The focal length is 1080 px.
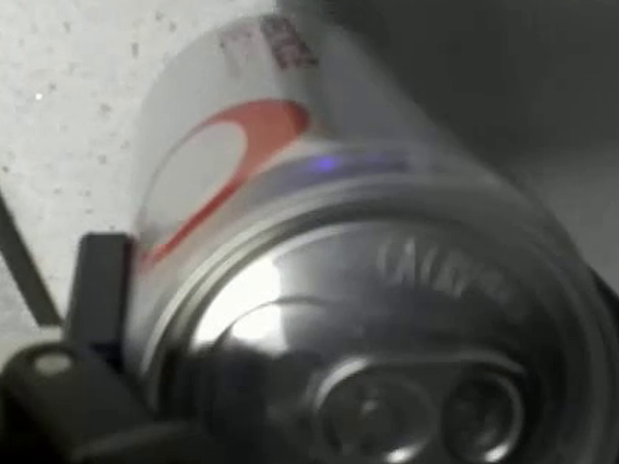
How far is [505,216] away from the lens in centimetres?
13.3

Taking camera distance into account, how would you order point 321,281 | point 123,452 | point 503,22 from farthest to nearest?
point 503,22, point 321,281, point 123,452

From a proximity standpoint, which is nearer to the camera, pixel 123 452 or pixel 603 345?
pixel 123 452

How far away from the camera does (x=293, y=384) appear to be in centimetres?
13.4

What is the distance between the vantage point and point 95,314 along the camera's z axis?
0.140 metres

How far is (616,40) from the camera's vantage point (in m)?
0.275

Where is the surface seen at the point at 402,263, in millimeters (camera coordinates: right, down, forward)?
(11, 4, 132)

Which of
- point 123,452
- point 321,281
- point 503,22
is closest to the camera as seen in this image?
point 123,452

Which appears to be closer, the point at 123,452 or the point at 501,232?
the point at 123,452

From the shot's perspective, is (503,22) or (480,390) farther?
(503,22)

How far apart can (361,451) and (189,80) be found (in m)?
0.083

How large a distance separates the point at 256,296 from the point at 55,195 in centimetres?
16.1

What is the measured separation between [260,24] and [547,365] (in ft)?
0.320

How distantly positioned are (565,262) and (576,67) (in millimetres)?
152

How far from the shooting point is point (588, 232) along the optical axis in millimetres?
300

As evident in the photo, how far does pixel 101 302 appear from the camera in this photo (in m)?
0.143

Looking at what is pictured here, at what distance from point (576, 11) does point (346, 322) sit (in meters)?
0.162

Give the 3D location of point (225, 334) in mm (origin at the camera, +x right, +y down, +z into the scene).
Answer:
(-10, 12, 132)

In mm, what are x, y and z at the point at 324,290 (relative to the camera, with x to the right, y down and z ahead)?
(1, 7, 132)

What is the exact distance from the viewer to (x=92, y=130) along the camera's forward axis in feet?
0.892

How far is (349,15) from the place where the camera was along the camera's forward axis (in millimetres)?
255

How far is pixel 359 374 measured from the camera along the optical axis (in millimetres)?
133
